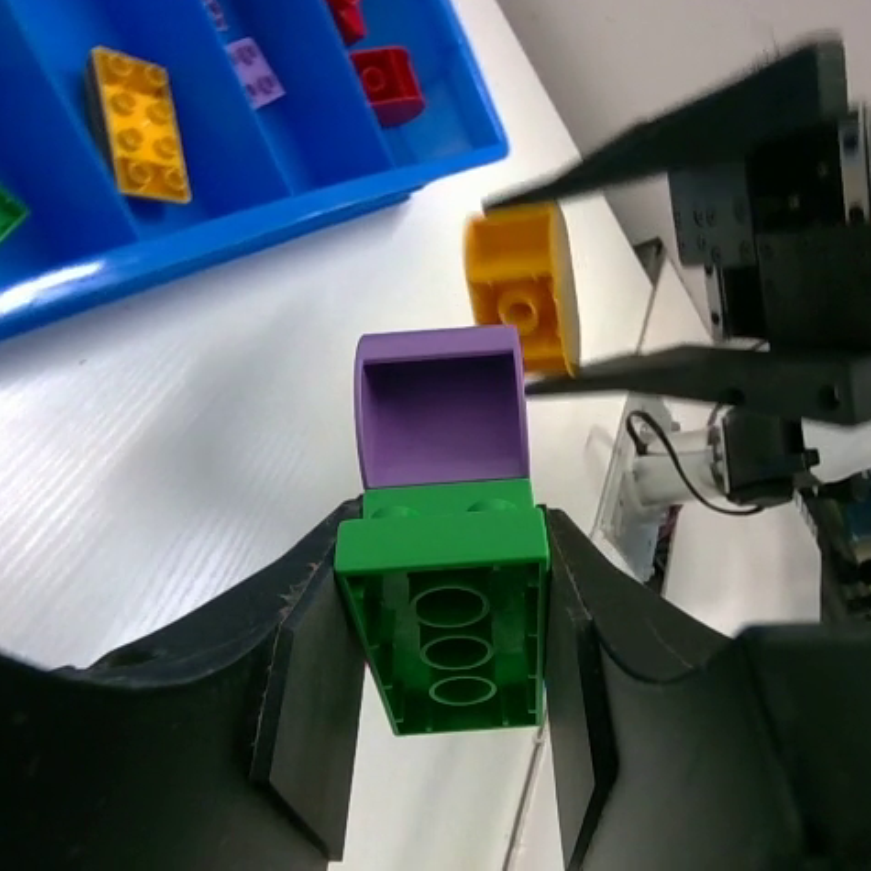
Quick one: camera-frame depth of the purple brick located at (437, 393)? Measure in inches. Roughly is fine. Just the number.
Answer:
6
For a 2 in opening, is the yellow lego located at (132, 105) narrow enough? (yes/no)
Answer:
Yes
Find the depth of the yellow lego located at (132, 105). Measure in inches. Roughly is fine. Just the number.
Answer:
12
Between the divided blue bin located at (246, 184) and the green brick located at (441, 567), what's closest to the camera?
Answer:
green brick
